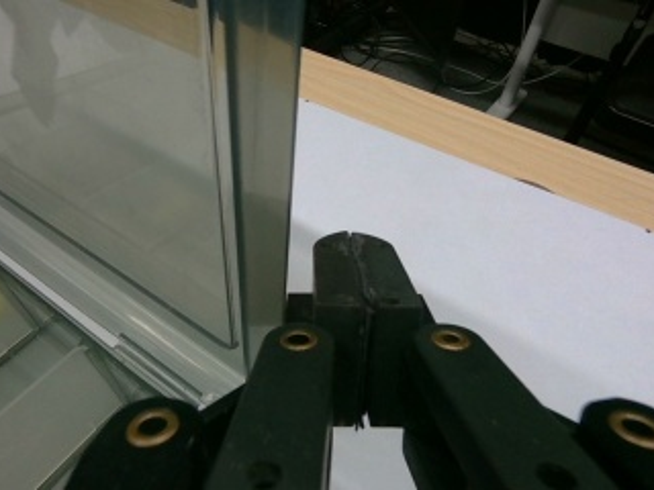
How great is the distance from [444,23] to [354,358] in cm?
155.6

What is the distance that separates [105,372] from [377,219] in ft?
0.45

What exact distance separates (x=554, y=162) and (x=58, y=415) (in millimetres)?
305

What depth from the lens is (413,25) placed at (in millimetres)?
1582

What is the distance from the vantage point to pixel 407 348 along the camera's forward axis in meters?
0.07

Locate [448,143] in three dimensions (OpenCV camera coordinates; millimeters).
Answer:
(82, -68, 303)

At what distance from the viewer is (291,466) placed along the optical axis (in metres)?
0.05

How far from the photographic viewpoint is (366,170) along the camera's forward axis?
9.56 inches

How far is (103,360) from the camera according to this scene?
0.12 metres

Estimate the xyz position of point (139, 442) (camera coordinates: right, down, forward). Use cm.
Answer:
(-2.3, 2.4, 5.2)

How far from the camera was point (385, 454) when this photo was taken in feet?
0.48

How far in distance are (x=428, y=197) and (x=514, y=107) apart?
1432 mm

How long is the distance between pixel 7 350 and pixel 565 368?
20.7 centimetres

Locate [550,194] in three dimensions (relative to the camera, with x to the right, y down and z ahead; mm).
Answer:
(117, -26, 236)

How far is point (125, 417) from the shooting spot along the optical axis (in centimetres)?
5.6

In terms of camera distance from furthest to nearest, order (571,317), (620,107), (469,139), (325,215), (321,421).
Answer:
(620,107) → (469,139) → (325,215) → (571,317) → (321,421)

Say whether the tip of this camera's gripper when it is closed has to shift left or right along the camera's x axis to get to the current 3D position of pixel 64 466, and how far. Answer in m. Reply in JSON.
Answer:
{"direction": "left", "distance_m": 0.086}

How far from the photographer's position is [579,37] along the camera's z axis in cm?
125.8

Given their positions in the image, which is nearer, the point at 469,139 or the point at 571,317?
the point at 571,317

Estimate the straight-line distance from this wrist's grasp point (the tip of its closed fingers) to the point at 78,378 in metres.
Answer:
0.08

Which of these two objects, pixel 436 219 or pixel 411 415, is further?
pixel 436 219

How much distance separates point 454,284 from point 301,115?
5.73 inches

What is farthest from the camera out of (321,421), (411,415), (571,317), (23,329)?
(571,317)

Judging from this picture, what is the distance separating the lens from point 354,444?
0.15m

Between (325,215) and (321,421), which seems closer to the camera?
(321,421)

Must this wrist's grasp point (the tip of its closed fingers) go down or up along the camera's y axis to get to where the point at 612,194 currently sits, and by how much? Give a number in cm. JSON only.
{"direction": "up", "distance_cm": 3.9}

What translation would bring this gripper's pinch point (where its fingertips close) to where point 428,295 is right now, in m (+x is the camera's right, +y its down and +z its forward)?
(0.038, 0.013, 0.078)
